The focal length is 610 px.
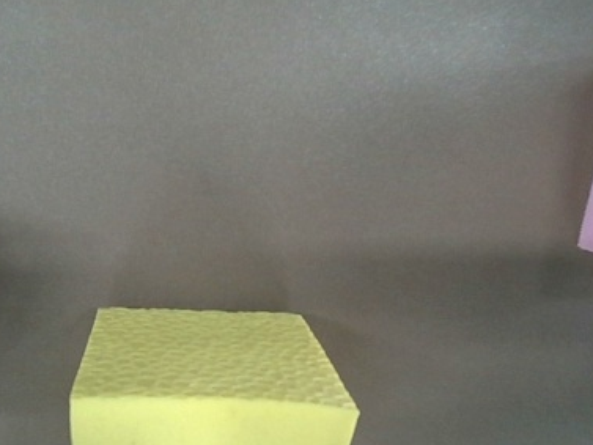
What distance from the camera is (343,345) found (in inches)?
7.55

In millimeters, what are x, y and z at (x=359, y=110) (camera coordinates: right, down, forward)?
(18, -32, 185)

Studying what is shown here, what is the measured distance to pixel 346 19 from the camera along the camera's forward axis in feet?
0.595

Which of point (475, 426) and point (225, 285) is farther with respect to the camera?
point (475, 426)

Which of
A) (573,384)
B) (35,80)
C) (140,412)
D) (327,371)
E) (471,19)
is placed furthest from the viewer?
(573,384)

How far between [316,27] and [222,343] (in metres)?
0.093

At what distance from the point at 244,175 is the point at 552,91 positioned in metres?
0.097

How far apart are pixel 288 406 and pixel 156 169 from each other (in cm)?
8.4

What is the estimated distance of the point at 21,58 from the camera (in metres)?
0.166

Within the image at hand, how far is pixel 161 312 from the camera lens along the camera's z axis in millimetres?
173

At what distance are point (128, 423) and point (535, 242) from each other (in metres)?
0.142

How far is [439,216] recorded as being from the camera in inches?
7.60

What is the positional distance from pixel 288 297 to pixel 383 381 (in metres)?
0.042

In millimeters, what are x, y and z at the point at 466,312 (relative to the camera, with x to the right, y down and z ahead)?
(54, 29, 198)

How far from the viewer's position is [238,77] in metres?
0.177

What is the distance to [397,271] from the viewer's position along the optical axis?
19.2cm

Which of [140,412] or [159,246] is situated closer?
[140,412]

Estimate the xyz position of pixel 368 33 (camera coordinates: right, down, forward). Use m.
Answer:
(0.020, -0.054, 0.183)

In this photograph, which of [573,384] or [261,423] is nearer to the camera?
[261,423]

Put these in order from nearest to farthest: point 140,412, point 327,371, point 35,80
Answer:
point 140,412, point 327,371, point 35,80

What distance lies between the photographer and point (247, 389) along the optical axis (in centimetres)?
12.6

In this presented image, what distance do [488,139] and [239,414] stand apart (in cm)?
11.9

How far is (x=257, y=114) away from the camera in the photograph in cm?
17.9
